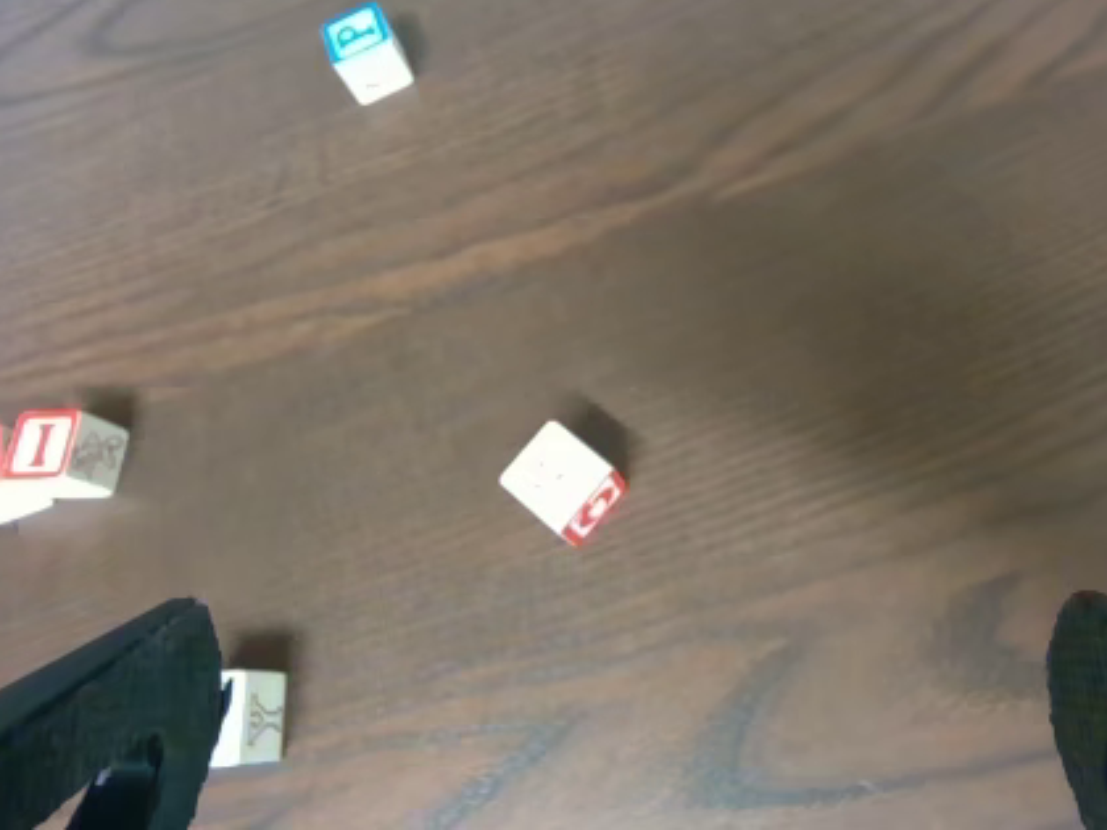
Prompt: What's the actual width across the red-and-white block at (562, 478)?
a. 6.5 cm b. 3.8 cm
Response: b. 3.8 cm

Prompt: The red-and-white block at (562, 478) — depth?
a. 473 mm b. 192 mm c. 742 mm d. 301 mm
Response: d. 301 mm

